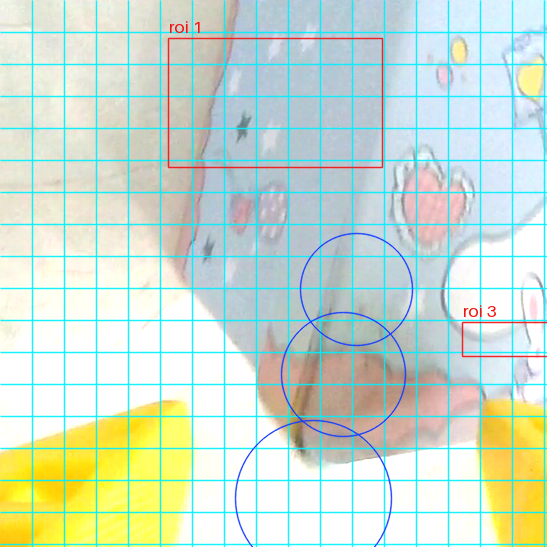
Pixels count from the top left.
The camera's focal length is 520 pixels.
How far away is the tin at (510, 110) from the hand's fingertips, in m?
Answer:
0.064 meters
